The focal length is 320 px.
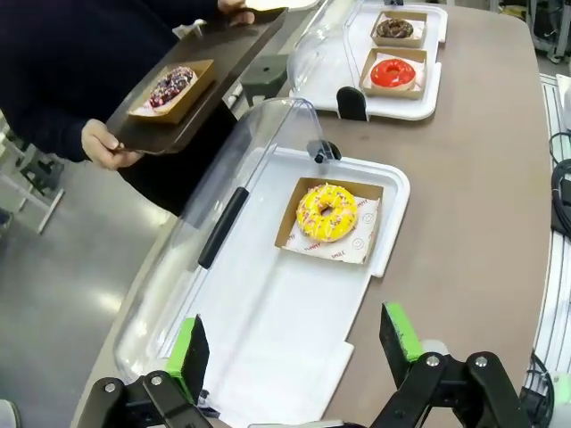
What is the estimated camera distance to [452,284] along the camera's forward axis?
0.405 metres

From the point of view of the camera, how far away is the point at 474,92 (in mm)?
542

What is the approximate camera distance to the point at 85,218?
2.303 metres

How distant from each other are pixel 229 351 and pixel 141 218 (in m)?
1.853

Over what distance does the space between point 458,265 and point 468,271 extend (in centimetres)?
1.9

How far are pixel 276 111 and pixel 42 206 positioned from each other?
3049 millimetres

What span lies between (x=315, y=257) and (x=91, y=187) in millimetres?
2644

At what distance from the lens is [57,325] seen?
6.183 feet

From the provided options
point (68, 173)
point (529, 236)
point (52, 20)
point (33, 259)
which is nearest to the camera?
point (529, 236)

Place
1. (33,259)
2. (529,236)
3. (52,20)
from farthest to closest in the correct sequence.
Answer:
(33,259) → (52,20) → (529,236)

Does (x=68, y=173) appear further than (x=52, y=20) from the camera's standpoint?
Yes

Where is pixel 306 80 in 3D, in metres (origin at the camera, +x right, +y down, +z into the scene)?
(0.042, -0.269, 0.592)

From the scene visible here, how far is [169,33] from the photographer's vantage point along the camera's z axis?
648 mm

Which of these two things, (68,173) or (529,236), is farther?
(68,173)

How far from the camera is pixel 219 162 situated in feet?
1.264

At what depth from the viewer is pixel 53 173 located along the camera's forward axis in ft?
9.217

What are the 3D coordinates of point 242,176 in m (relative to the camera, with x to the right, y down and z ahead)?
(-0.048, -0.048, 0.361)

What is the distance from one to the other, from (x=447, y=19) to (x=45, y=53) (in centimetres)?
95.9

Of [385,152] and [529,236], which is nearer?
[529,236]

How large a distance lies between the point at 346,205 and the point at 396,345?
1.235ft

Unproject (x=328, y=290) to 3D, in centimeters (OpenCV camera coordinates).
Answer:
(6.3, 10.4, 45.7)

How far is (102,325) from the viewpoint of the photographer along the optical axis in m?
1.757

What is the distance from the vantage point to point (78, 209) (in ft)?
7.844
